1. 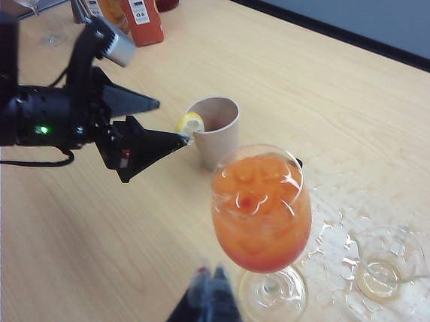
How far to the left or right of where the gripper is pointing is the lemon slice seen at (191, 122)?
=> 2.5 in left
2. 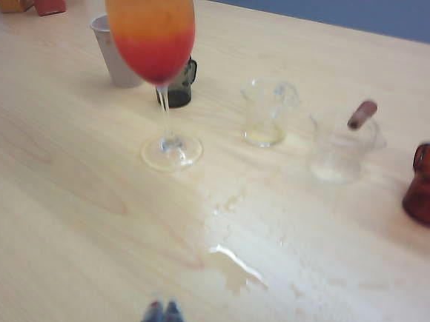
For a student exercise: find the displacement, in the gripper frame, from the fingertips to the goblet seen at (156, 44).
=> 1.2 in left, 1.1 in up, 9.3 in forward
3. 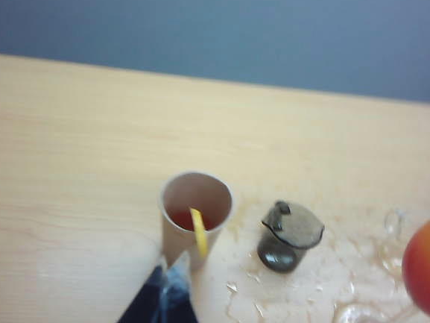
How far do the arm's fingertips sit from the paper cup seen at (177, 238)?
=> 9.0 in
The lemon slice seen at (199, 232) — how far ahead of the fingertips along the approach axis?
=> 5.8 in
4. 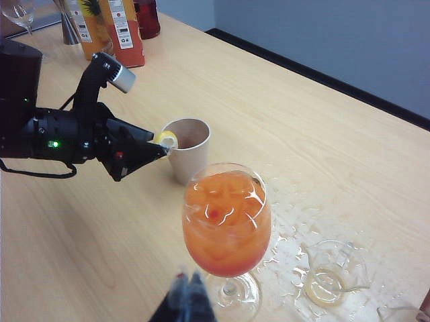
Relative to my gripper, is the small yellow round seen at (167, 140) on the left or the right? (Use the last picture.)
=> left
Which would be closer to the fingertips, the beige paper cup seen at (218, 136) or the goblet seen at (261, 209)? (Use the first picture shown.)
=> the goblet
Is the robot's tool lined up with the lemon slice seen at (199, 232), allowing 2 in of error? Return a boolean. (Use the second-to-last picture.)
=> false
